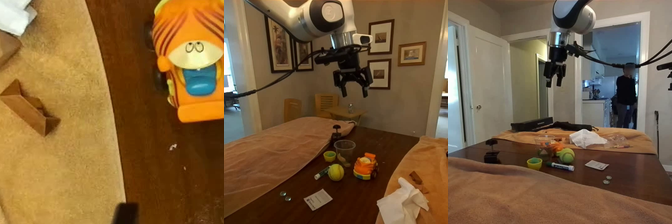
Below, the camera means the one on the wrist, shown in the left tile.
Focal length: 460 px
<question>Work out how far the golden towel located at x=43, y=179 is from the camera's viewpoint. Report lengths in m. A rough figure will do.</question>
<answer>Approximately 0.58 m.</answer>
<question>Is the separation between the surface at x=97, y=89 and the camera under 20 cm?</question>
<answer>Nope.</answer>
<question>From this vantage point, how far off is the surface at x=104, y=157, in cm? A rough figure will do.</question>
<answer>Approximately 54 cm.</answer>
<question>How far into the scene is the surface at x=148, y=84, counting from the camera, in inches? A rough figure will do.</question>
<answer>Approximately 19 in.</answer>
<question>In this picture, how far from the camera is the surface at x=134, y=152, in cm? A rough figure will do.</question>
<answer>Approximately 53 cm.</answer>
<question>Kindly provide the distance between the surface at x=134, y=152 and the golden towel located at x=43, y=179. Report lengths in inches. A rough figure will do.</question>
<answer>Approximately 5 in.</answer>
